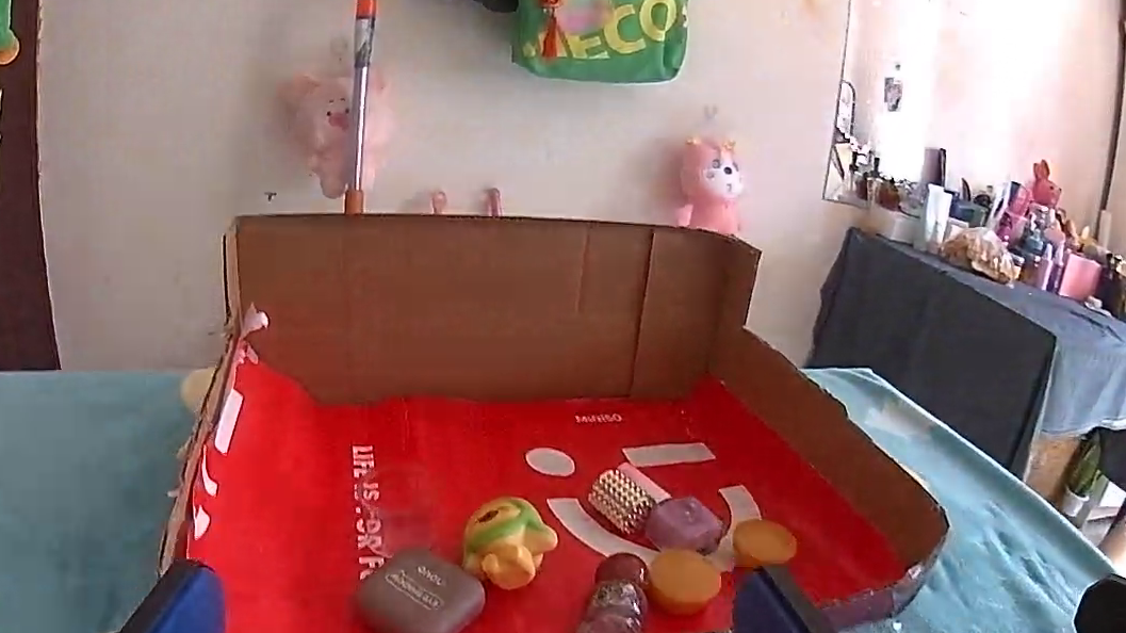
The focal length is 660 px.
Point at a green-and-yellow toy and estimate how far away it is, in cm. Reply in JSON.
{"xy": [507, 539], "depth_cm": 29.2}
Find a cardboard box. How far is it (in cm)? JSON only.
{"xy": [376, 308], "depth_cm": 43.3}
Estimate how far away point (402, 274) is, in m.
0.425
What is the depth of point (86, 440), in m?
0.392
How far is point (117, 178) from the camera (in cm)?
117.1
